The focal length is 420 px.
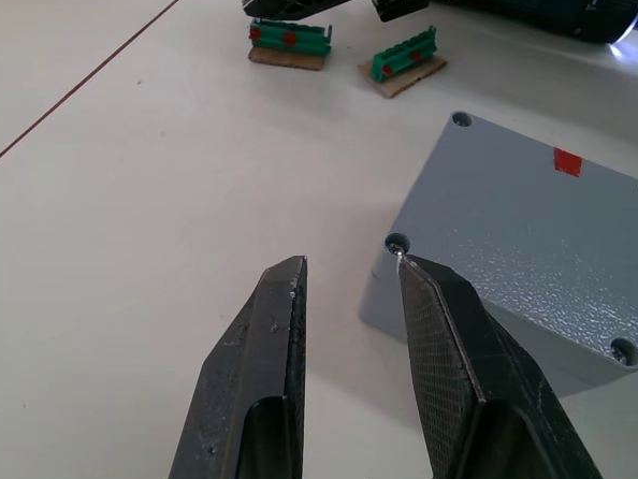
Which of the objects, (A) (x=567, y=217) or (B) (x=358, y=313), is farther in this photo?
(B) (x=358, y=313)

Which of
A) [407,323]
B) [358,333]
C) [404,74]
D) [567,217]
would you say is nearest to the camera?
[407,323]

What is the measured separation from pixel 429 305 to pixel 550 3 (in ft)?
0.989

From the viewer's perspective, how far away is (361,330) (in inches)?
6.95

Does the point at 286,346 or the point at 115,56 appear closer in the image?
the point at 286,346

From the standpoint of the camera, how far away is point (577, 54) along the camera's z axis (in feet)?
0.990

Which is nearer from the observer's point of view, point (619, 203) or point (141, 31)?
point (619, 203)

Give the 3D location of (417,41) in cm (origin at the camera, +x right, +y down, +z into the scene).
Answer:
(6.0, -12.2, 25.9)

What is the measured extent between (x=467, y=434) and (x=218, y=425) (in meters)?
0.036

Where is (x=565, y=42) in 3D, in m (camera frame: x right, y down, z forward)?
(0.182, -0.145, 0.309)

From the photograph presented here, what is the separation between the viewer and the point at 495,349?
66 mm

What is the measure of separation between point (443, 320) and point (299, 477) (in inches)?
1.35

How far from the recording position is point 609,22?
285 mm

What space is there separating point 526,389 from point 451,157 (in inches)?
4.34

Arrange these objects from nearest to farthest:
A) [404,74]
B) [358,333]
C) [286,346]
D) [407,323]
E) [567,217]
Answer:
[286,346], [407,323], [567,217], [358,333], [404,74]

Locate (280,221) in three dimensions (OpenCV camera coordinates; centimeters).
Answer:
(-1.9, -0.9, 20.5)

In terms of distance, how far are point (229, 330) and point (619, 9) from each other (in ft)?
1.119

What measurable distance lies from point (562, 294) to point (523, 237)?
0.87 inches

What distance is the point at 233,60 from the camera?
0.274m

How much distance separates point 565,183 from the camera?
15.2cm

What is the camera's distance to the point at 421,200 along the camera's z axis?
0.145 m

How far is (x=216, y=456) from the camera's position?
53mm

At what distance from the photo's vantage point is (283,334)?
6.7 cm
